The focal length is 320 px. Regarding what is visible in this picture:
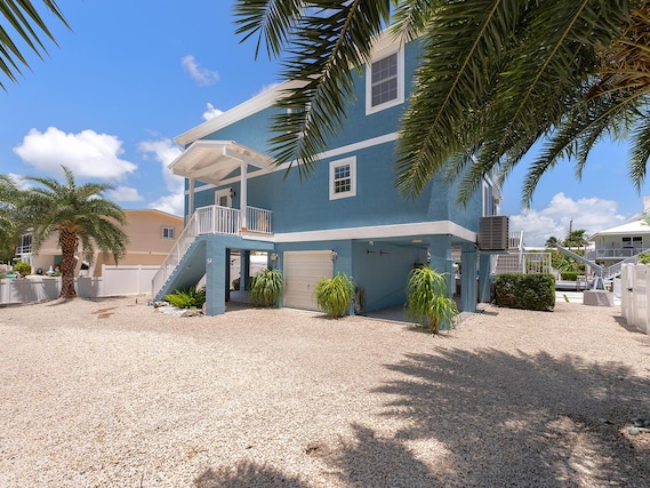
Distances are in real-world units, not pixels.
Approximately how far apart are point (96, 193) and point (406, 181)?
1639 cm

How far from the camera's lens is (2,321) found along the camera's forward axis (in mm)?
10331

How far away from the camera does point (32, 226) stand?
14231mm

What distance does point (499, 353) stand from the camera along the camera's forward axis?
7.13 m

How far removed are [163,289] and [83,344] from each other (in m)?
5.64

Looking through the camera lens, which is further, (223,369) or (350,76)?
(223,369)

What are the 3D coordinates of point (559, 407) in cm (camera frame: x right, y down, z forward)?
(323, 226, 444)

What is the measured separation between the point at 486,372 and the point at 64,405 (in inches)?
266

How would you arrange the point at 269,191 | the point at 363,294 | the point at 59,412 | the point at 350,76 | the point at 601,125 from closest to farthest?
the point at 350,76 → the point at 59,412 → the point at 601,125 → the point at 363,294 → the point at 269,191

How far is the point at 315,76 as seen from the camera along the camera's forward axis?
2.88 m

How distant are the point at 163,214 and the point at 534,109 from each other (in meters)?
26.9

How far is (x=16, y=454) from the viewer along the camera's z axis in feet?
10.6

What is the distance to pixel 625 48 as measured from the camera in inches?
161

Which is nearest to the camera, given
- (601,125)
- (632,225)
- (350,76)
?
(350,76)

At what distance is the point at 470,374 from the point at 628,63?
5.17m

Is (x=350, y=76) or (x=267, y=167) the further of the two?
(x=267, y=167)

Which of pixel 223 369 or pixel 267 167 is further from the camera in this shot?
pixel 267 167

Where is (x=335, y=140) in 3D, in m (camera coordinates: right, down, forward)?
(0.38, -3.97, 12.11)

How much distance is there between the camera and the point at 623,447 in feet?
11.2

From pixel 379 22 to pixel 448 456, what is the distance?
4.04 meters

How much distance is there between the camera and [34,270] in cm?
3465

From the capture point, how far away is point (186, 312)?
1118cm

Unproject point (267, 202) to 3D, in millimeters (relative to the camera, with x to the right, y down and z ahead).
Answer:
(-2595, -1860, 14293)
